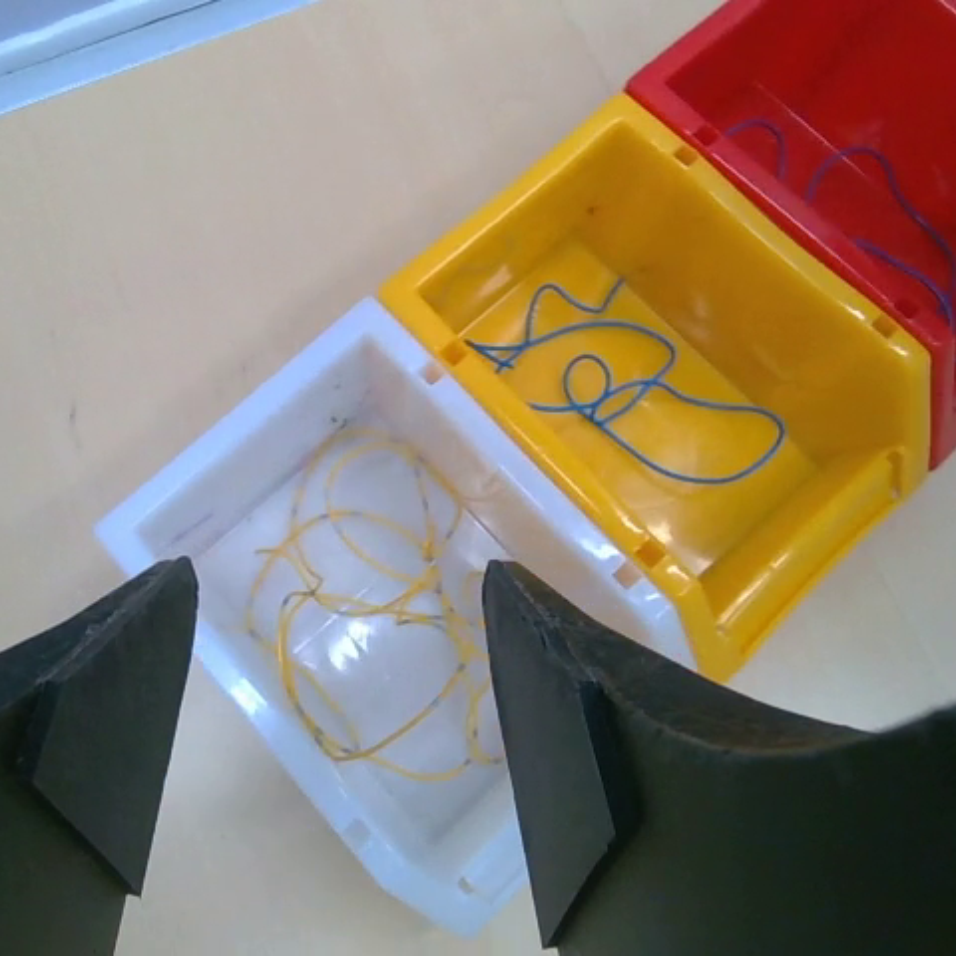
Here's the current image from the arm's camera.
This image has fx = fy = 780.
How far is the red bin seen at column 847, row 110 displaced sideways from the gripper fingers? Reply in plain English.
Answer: The left/right displacement of the red bin seen at column 847, row 110 relative to the tool tip is 0.220 m right.
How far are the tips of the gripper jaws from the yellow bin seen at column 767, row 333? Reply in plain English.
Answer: From the end effector fingertips to the yellow bin seen at column 767, row 333 it is 0.224 m.
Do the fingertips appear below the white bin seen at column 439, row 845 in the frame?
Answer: No.
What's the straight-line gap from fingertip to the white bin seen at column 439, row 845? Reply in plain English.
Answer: Straight-line range from the fingertips to the white bin seen at column 439, row 845: 0.184 m.
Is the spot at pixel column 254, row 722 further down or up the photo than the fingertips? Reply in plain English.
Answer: In the photo, the spot at pixel column 254, row 722 appears further down.
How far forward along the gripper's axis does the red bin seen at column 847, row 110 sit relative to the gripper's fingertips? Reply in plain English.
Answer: Along the tool axis, the red bin seen at column 847, row 110 sits beyond the tool tip by 0.264 m.
